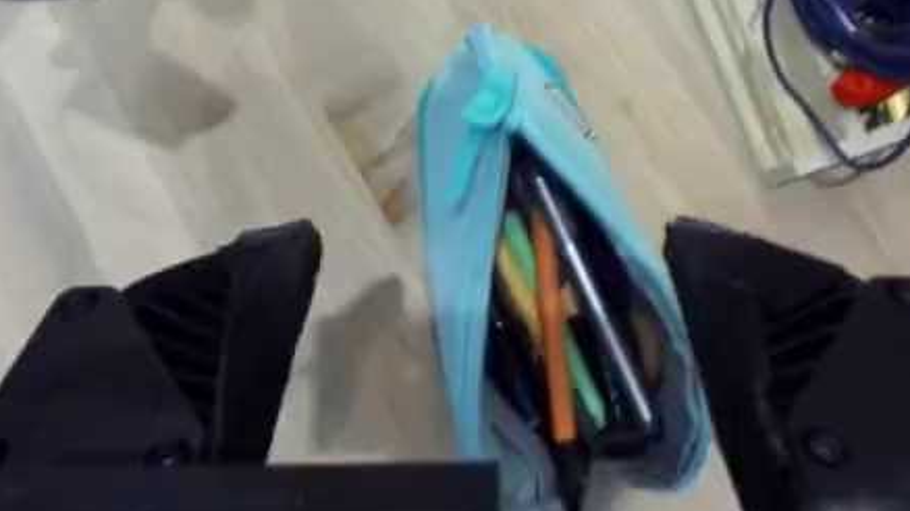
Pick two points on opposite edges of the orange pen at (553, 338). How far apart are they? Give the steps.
Physical size: about 10.8 cm
Opposite edges: (539, 212), (565, 443)
Size in the image = sqrt((565 - 539)^2 + (443 - 212)^2) = 232 px
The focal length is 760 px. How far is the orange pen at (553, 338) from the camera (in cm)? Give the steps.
Depth = focal length * physical size / size in the image = 760 * 10.8 / 232 = 35.4 cm
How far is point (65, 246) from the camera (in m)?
0.389
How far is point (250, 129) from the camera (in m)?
0.407
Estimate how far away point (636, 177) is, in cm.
41.7
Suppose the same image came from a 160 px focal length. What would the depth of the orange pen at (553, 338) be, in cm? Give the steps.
Depth = focal length * physical size / size in the image = 160 * 10.8 / 232 = 7.4 cm
